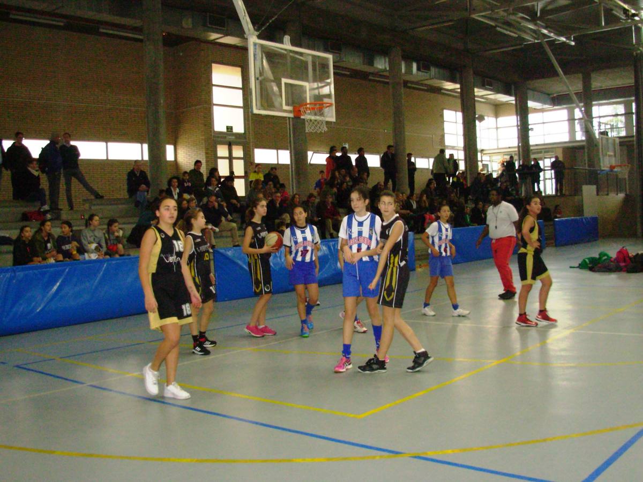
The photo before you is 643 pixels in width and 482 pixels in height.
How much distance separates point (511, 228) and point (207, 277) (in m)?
5.91

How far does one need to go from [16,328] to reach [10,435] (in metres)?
5.76

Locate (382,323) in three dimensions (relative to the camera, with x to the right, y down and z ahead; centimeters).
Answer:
(65, 86, 663)

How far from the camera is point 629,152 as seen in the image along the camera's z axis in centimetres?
3778

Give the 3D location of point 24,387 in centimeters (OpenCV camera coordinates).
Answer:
(-307, 151, 651)

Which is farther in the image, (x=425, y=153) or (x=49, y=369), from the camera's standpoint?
(x=425, y=153)

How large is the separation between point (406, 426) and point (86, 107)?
21174mm

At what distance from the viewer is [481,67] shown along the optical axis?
29.3m

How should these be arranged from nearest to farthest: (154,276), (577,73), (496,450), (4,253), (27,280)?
1. (496,450)
2. (154,276)
3. (27,280)
4. (4,253)
5. (577,73)

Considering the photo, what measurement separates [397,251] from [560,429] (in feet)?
7.66

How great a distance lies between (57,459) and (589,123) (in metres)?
27.2

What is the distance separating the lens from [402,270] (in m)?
6.21

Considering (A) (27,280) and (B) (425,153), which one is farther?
(B) (425,153)

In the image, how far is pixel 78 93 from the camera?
22562 millimetres

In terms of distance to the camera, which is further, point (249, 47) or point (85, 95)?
point (85, 95)

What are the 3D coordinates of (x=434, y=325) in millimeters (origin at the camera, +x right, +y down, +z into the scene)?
(1627, 1219, 9055)

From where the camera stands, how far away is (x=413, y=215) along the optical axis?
2064 centimetres

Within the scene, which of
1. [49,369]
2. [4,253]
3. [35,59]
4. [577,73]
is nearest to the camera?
[49,369]

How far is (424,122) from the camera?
36.6 m

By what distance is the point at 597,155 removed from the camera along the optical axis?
31.4 meters

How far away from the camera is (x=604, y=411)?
482 centimetres

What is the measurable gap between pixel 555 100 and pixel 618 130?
4313 millimetres

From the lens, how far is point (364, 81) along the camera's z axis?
32.9 metres
